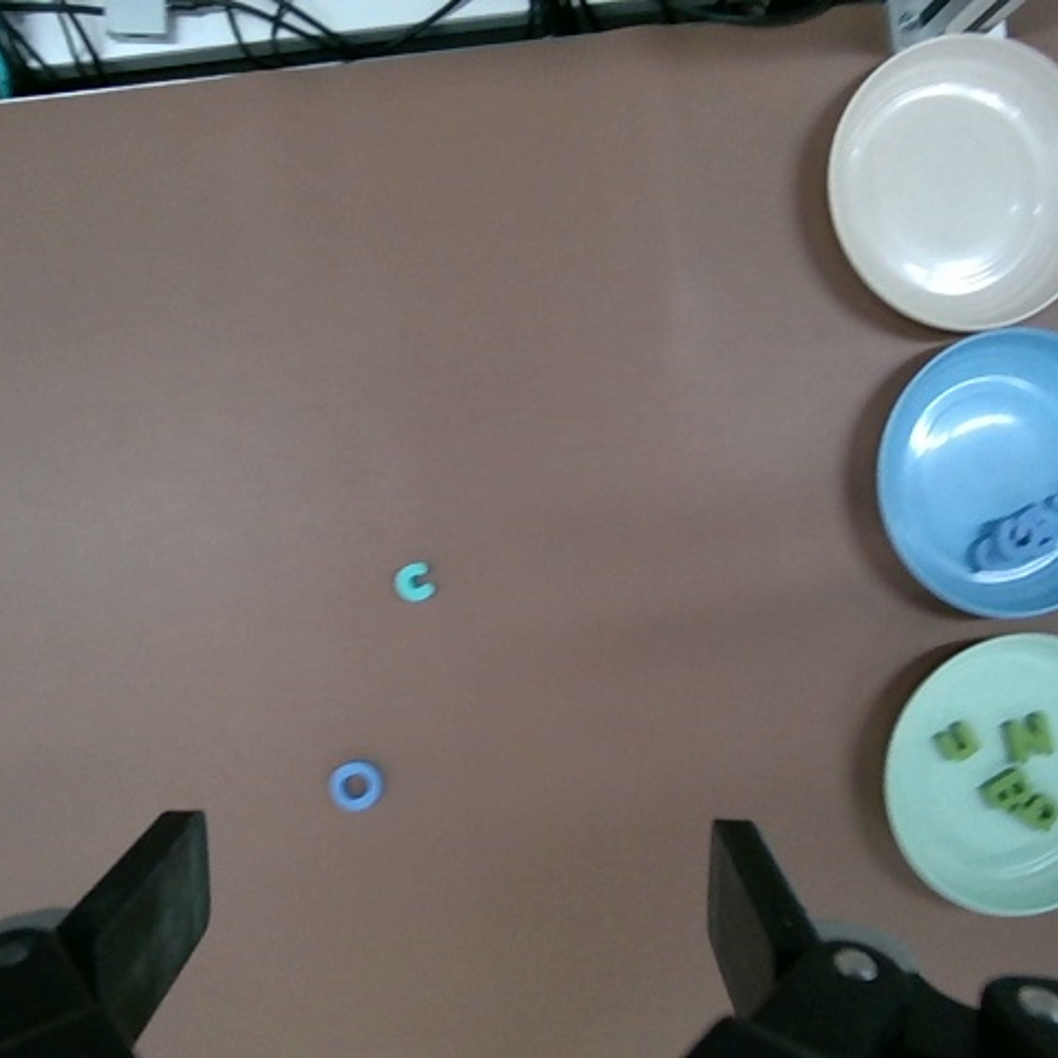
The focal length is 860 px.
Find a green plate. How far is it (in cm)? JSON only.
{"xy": [1023, 847], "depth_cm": 61.3}
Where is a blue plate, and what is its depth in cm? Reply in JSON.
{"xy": [1015, 450], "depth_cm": 60.2}
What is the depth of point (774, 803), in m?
0.603
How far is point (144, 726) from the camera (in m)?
0.566
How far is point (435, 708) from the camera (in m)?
0.581
